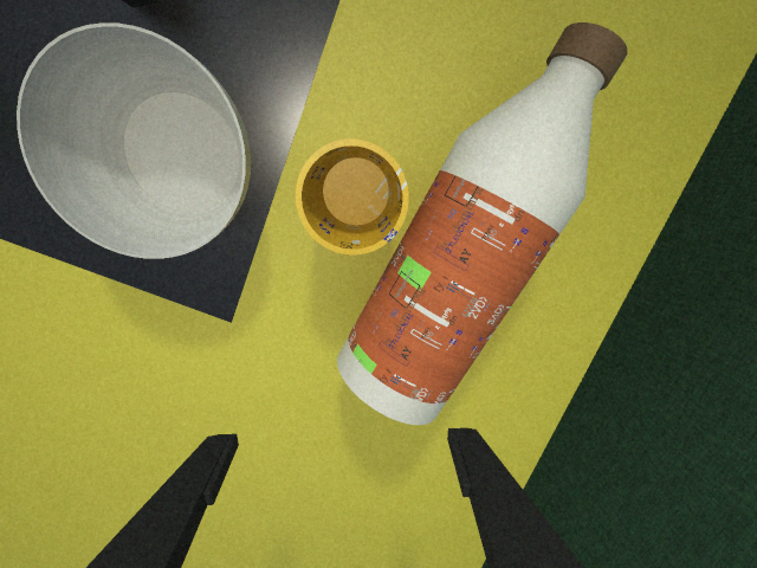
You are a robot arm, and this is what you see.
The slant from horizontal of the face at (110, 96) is 61 deg.
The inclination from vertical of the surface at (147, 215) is 29 deg.
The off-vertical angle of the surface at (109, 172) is 30 deg.
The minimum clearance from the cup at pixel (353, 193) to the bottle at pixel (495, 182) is 0.008 m.
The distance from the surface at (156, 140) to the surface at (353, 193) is 0.111 m.
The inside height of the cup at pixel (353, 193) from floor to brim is 0.048 m.
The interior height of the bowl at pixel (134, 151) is 0.044 m.
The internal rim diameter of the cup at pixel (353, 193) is 0.046 m.
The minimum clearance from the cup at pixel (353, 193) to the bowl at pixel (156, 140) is 0.024 m.
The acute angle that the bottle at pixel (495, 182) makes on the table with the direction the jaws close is 62 deg.
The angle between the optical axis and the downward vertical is 18 deg.
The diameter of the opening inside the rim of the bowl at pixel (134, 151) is 0.095 m.
